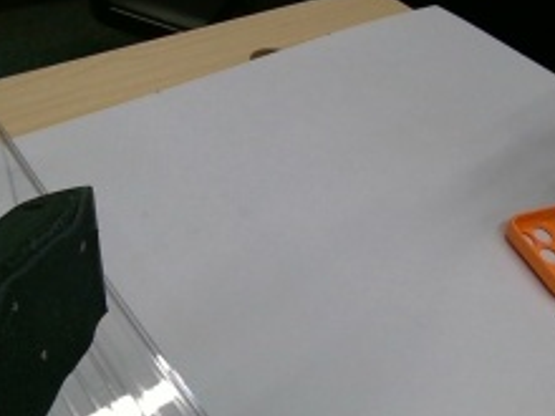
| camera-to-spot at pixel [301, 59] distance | 20.4 inches. |
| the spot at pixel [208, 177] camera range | 15.4 inches. |
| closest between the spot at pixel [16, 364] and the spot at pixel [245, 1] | The spot at pixel [16, 364]. |
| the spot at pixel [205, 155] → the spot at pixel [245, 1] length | 21.9 inches. |
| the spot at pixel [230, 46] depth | 21.9 inches. |
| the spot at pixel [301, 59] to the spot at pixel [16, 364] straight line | 18.8 inches. |
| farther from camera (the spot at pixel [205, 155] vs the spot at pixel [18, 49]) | The spot at pixel [18, 49]. |
